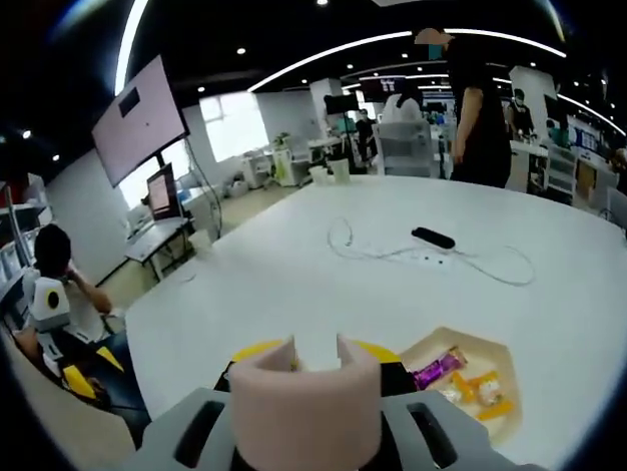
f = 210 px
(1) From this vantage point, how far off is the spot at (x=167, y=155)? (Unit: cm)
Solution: 338.7 centimeters
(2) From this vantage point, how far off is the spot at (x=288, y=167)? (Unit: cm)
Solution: 373.6 centimeters
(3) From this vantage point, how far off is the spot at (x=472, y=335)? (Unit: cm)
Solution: 20.2 centimeters
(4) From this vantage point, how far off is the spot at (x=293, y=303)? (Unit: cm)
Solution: 39.3 centimeters
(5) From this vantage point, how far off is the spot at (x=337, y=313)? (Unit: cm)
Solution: 34.8 centimeters
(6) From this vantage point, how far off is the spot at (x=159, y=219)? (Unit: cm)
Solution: 81.7 centimeters
